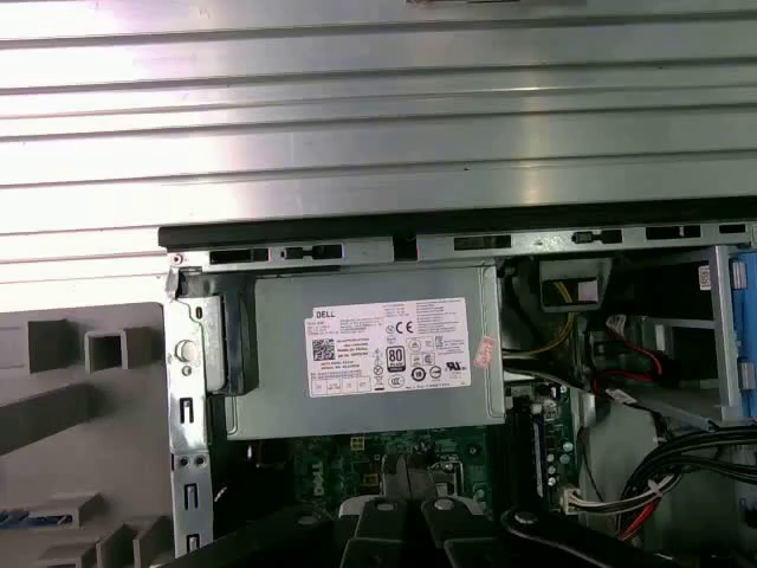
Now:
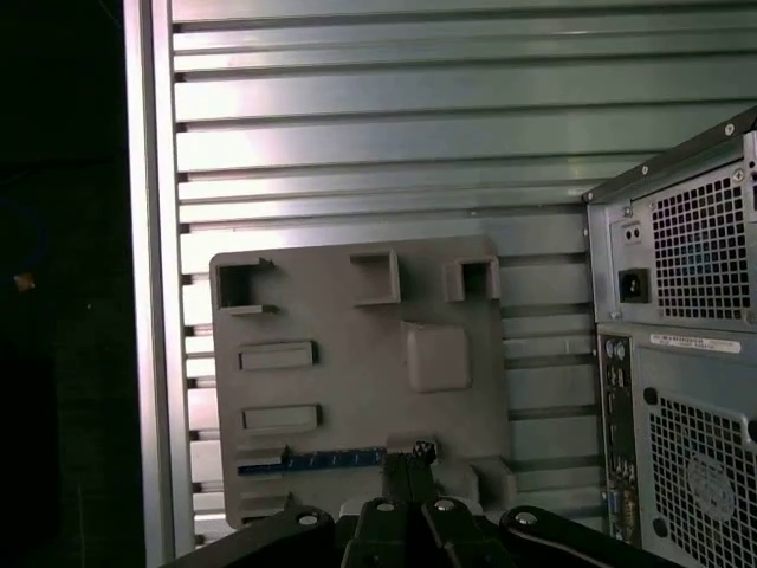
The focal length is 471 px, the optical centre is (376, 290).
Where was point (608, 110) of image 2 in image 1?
[283, 177]
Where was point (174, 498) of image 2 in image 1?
out of view
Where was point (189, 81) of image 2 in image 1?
out of view
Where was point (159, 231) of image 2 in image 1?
out of view
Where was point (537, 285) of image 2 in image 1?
hidden
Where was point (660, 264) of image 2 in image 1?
hidden
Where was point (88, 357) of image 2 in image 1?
out of view
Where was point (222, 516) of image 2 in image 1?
out of view
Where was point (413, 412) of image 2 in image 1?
[79, 472]
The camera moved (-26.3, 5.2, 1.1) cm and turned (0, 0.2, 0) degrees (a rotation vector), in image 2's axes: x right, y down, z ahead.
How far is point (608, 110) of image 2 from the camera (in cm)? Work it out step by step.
Match in image 1: (283, 177)
Lens distortion: small
Without the rotation = (283, 177) rotated by (0, -0.2, 0) degrees = (281, 177)
Disparity in x = 281 - 608 = -327 px
Pixels from centre = 281 - 376 = -95 px
Depth = (focal length * move right - pixels from centre * move ahead) / disparity = (471 * (-26.3) - (-95) * 1.1) / (-327) = (-12387.3 - (-104.5)) / (-327) = -12282.8 / (-327) = 37.6 cm
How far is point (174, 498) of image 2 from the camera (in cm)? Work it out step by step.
Match in image 1: out of view, so can't triangulate
Depth ≈ 35.5 cm
